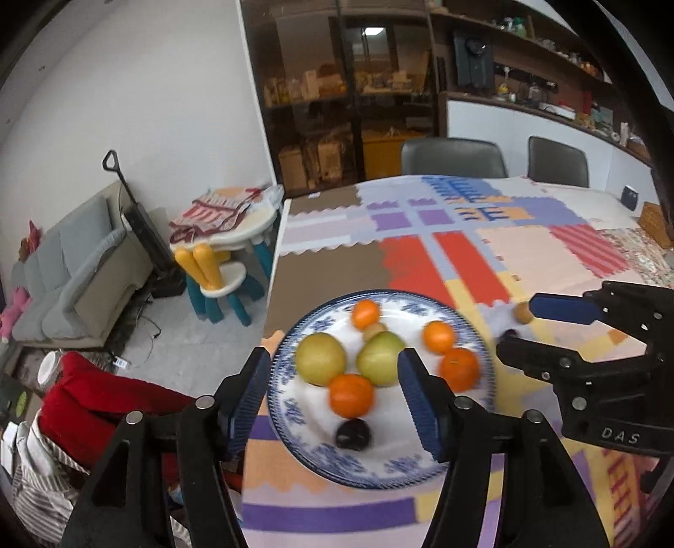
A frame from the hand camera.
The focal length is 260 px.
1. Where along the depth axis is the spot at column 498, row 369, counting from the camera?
~8.5 inches
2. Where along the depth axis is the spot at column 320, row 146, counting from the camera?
~46.1 inches
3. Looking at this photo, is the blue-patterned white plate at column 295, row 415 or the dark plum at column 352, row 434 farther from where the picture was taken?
the blue-patterned white plate
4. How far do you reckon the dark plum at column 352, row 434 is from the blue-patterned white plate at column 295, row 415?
~2.3 inches
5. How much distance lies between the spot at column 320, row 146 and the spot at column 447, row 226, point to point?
~39.1 inches
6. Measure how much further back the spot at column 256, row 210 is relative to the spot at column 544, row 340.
~37.7 inches
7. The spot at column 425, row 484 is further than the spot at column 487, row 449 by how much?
~3.9 inches
